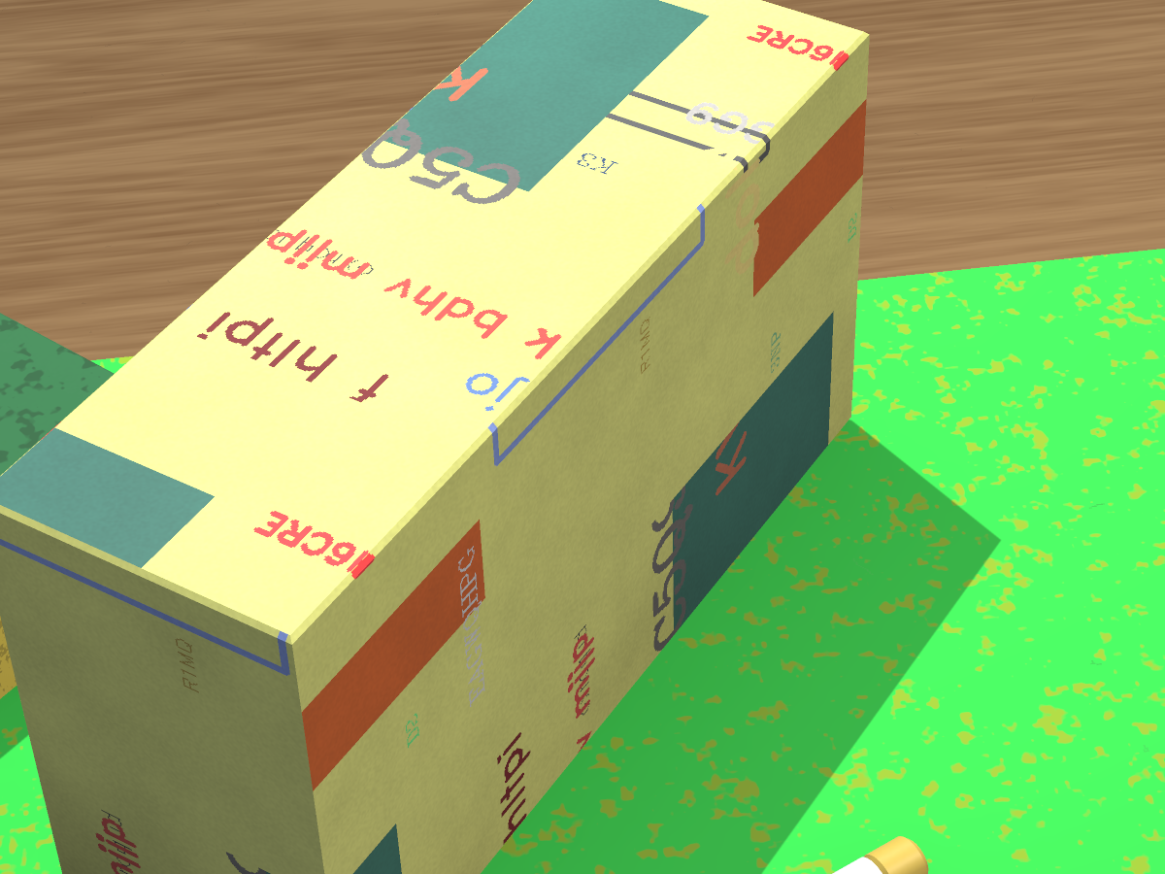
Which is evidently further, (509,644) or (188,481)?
(509,644)

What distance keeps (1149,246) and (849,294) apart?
5.338 feet

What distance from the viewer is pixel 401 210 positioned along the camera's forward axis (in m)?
0.465

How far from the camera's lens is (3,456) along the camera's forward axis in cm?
50.2

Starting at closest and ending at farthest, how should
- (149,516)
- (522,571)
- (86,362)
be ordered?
(149,516)
(522,571)
(86,362)

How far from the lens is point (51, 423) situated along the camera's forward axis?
20.03 inches

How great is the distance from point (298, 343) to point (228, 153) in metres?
1.828

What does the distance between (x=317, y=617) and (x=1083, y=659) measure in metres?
0.176

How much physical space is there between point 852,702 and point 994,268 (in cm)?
13.2

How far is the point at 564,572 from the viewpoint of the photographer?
0.465 metres

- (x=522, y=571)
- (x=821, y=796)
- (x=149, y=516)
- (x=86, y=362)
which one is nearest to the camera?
(x=149, y=516)

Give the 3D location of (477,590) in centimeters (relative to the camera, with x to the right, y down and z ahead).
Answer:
(-1.7, 2.4, 43.8)

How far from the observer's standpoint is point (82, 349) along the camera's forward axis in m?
2.060

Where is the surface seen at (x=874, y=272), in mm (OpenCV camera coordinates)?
(221, -125, 2101)

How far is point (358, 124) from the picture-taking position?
7.427 ft

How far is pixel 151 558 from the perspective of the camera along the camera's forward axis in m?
0.404

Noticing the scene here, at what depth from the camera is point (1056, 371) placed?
572 mm

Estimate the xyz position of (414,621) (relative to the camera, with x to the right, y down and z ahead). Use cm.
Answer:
(-2.6, 2.8, 42.2)

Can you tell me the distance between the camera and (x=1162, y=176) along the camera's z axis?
2.181m

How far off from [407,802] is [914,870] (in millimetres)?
89

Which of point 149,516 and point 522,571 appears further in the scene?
point 522,571
